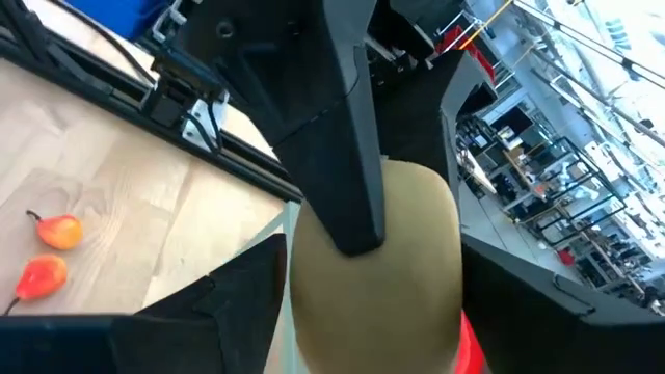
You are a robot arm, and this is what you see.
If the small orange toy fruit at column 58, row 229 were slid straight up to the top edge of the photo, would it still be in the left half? Yes
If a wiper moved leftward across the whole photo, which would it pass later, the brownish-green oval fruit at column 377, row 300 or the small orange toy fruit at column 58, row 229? The small orange toy fruit
